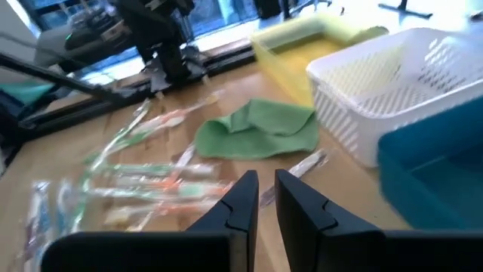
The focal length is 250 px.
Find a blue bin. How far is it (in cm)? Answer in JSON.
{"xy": [430, 155], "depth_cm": 26.6}
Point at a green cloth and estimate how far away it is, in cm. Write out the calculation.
Pixel: (270, 128)
Edges: (198, 129), (318, 129)
Size in the image = 318 − 198 = 120 px
Physical size ≈ 17.5 cm
Distance from the camera = focal length × physical size ÷ size in the image = 250 × 17.5 ÷ 120 = 36.5 cm
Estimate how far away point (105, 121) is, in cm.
50.7
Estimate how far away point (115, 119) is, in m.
0.503
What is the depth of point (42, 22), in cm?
267.2
